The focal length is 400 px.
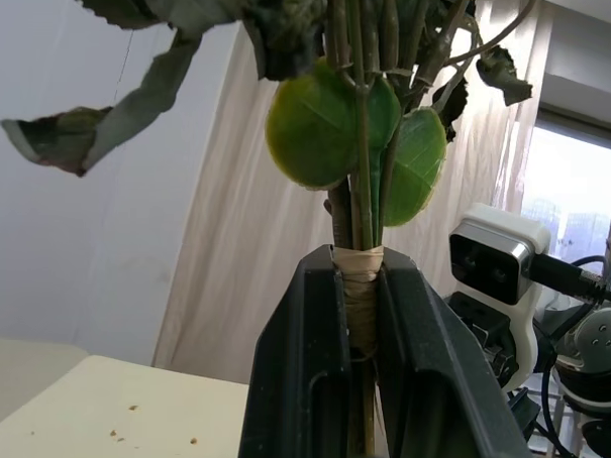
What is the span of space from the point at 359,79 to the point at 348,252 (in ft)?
0.113

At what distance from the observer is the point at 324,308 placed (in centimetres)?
6.9

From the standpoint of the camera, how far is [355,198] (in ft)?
0.263

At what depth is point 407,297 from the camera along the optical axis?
0.240 ft

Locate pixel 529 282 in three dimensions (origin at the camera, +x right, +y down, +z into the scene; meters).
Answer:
(0.117, 0.028, 0.204)

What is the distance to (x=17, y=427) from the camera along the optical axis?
1.316 feet

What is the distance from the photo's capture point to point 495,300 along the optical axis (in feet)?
0.708

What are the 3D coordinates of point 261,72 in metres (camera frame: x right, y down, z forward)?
(-0.008, -0.029, 0.074)

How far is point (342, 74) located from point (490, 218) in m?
0.159

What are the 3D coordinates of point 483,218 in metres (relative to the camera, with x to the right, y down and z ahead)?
(0.094, -0.006, 0.208)

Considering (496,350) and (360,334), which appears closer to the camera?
(360,334)

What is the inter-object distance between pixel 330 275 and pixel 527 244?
0.153m

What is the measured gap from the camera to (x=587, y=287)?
18.7 centimetres

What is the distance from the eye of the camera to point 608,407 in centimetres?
30.6

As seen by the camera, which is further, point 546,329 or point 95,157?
point 546,329

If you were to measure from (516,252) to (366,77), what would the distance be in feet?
0.492

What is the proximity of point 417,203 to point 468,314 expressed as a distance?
0.158 metres

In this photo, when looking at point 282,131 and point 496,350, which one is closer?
point 282,131

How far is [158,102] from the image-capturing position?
8.3 centimetres

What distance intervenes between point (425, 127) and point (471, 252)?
143 mm

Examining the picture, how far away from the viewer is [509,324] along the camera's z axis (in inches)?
8.52
